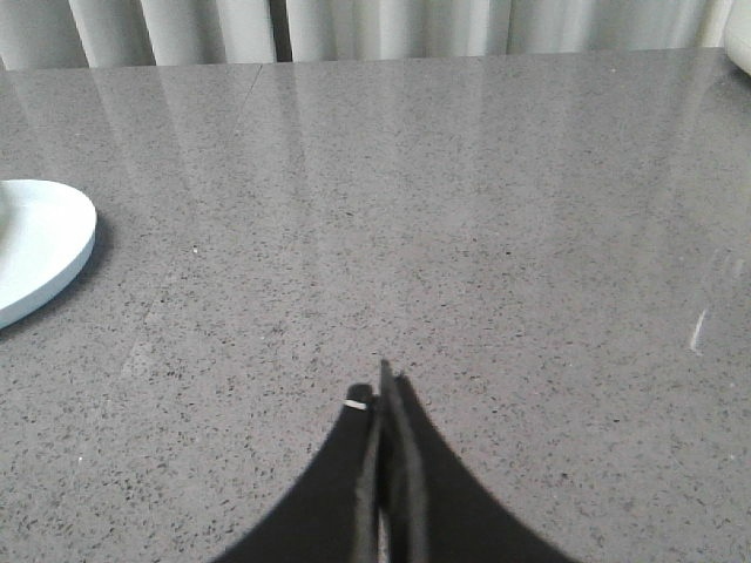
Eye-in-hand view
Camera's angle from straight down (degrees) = 51
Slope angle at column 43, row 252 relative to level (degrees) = 4
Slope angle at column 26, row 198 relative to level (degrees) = 41
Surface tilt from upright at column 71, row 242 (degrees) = 64
